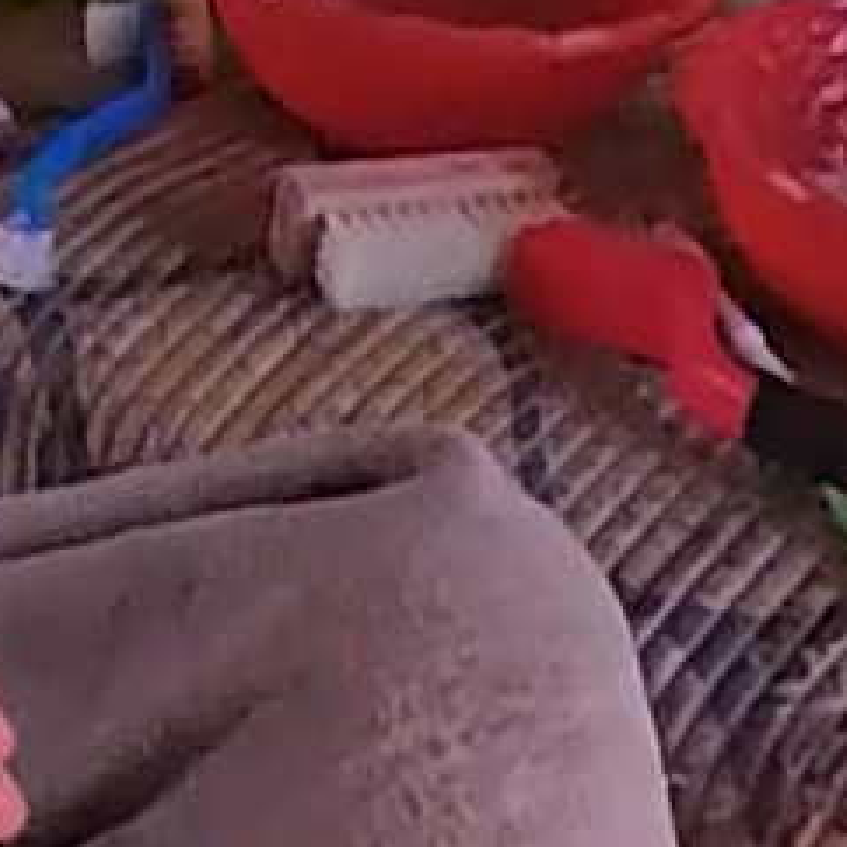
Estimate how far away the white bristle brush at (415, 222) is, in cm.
69.3
